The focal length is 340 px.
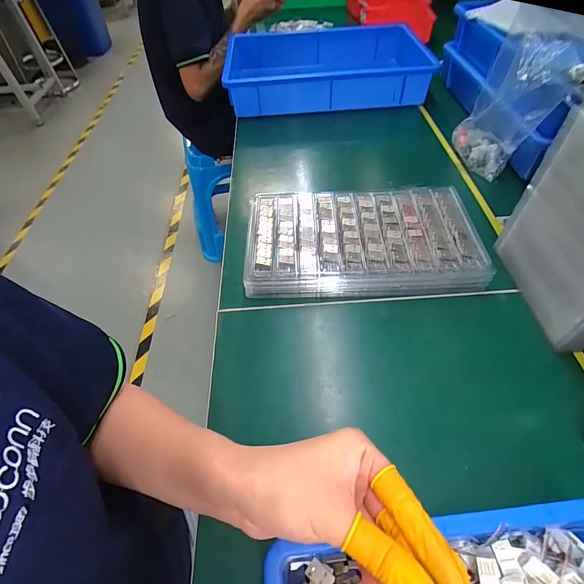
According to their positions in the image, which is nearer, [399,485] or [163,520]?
[399,485]

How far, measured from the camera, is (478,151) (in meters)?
0.564

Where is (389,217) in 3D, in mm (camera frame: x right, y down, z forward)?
(132, -101, 465)

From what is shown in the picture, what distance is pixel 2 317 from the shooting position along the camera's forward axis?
0.209 metres

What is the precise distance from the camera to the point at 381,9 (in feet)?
2.990

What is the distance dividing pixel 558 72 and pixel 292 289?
42.9cm

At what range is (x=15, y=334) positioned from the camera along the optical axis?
0.711ft

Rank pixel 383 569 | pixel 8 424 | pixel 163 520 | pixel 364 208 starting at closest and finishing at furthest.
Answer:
1. pixel 383 569
2. pixel 8 424
3. pixel 163 520
4. pixel 364 208

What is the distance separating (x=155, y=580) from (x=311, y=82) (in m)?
0.775

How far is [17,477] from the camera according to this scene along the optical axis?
179mm

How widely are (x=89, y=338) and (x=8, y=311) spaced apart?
0.082 meters

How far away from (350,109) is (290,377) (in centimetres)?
62.4

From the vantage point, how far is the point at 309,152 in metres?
0.697

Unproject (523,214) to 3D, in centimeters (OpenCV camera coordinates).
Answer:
(27.8, -9.3, 41.3)

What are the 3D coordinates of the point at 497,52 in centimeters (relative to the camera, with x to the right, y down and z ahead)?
(32.3, -37.6, 53.9)

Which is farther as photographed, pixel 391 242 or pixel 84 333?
pixel 391 242

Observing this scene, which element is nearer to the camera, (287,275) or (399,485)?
(399,485)

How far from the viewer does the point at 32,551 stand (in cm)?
17.4

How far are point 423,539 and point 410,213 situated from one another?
1.285 ft

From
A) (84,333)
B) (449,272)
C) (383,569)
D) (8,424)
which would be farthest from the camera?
(449,272)

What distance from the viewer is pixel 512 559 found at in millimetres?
228

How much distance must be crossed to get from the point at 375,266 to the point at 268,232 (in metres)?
0.147

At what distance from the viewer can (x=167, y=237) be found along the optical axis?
1.683m
